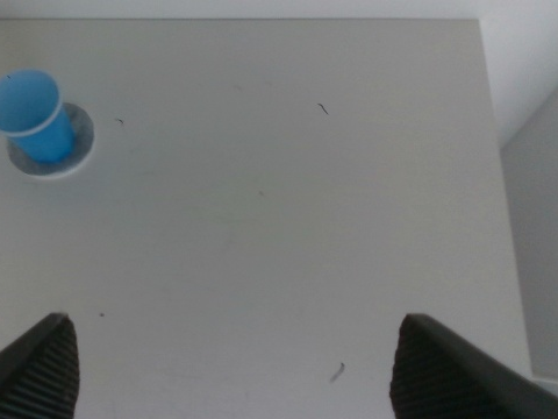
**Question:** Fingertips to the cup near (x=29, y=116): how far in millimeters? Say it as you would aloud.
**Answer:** four hundred seventeen millimetres

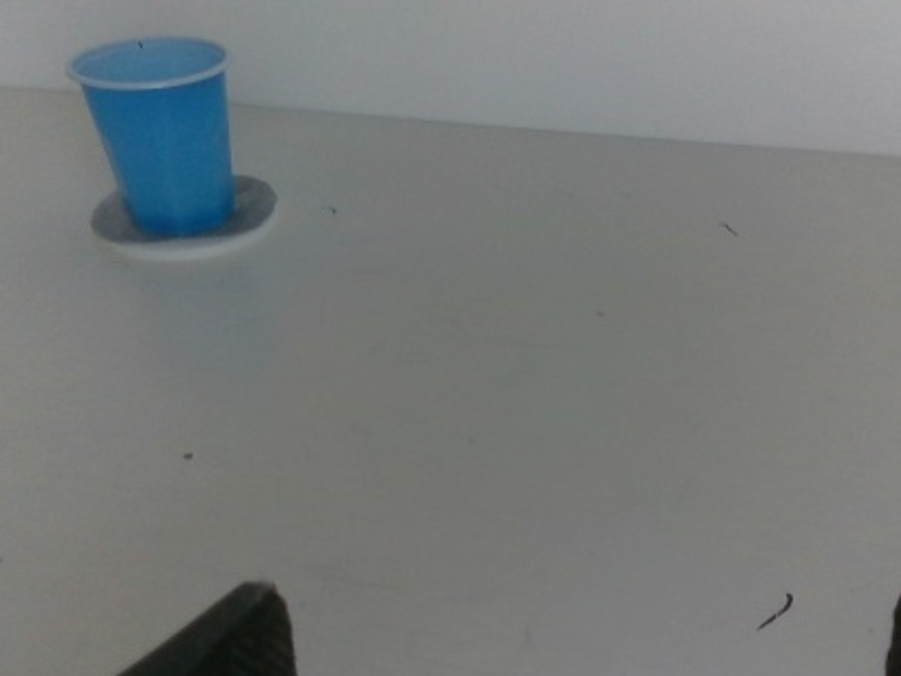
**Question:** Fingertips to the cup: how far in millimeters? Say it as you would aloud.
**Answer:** four hundred five millimetres

